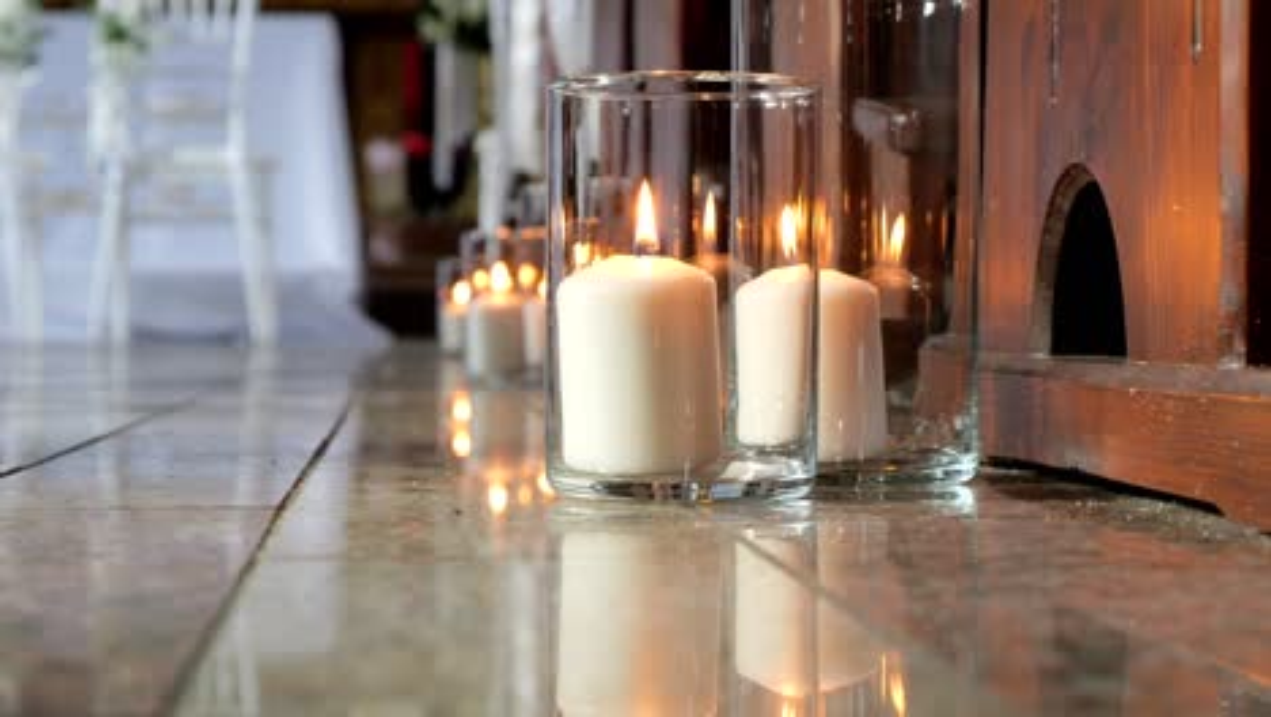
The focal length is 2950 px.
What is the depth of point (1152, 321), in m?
1.40
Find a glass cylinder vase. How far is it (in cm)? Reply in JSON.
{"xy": [680, 286], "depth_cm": 129.7}
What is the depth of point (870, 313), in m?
1.38
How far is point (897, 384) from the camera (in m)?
1.38
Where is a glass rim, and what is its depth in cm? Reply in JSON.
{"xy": [685, 85], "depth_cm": 132.3}
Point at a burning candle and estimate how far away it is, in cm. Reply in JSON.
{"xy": [639, 362], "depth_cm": 130.1}
